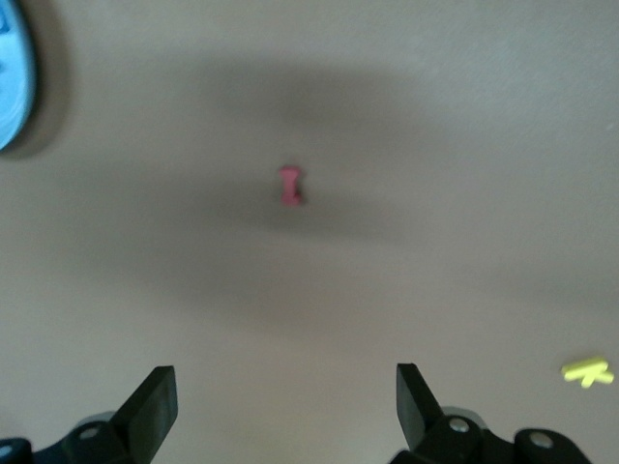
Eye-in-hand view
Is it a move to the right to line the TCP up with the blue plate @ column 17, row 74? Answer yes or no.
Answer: no
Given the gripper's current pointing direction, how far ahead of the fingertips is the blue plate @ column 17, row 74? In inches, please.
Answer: 6.9 in or so.
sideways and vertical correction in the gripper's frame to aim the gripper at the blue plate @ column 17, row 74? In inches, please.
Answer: Move 9.4 in to the left and 6.9 in up.
